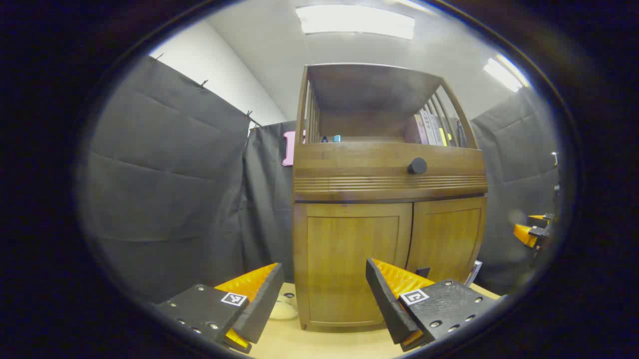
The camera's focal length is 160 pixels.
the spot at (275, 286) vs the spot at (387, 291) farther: The spot at (275, 286)
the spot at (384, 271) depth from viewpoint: 11.1 centimeters
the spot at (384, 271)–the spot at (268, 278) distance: 10.0 centimeters
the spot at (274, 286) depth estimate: 11.0 centimeters
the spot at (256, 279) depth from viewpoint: 10.2 centimeters
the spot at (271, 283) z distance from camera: 10.4 centimeters
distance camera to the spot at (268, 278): 10.7 centimeters
